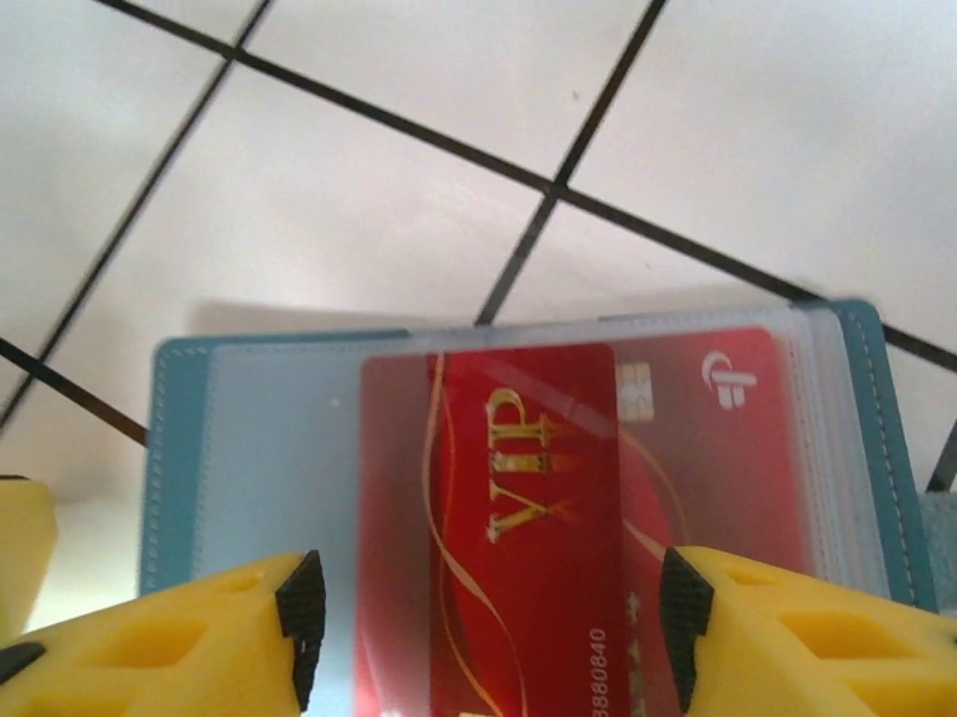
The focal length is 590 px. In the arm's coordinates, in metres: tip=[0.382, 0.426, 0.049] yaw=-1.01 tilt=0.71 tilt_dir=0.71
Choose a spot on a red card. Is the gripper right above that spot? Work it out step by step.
Red card: at (524, 508)
Where the gripper would land: (503, 569)
Error right in the picture ≈ 0.005 m
Error up in the picture ≈ 0.011 m
Picture right, in the arm's axes = (cos(yaw), sin(yaw)) = (cos(-1.01), sin(-1.01)) = (0.532, -0.847)
Picture up, in the arm's axes = (-sin(yaw), cos(yaw)) = (0.847, 0.532)
Move = error right · picture right + error up · picture up = 0.005 · (0.532, -0.847) + 0.011 · (0.847, 0.532) = (0.012, 0.002) m
Goal = tip + move = (0.382, 0.426) + (0.012, 0.002) = (0.394, 0.428) m
Distance to move = √(0.012² + 0.002²) = 0.012 m
Lined up (within 0.02 m)? 0.012 < 0.02, so yes
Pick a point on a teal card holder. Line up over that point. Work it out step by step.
Teal card holder: at (177, 448)
Where the gripper would land: (503, 569)
Error right in the picture ≈ -0.070 m
Error up in the picture ≈ 0.025 m
Picture right, in the arm's axes = (cos(yaw), sin(yaw)) = (cos(-1.01), sin(-1.01)) = (0.532, -0.847)
Picture up, in the arm's axes = (-sin(yaw), cos(yaw)) = (0.847, 0.532)
Move = error right · picture right + error up · picture up = -0.070 · (0.532, -0.847) + 0.025 · (0.847, 0.532) = (-0.016, 0.073) m
Goal = tip + move = (0.382, 0.426) + (-0.016, 0.073) = (0.366, 0.499) m
Distance to move = √((-0.016)² + 0.073²) = 0.075 m
Already lined up (within 0.02 m)? 0.075 ≥ 0.02, so no
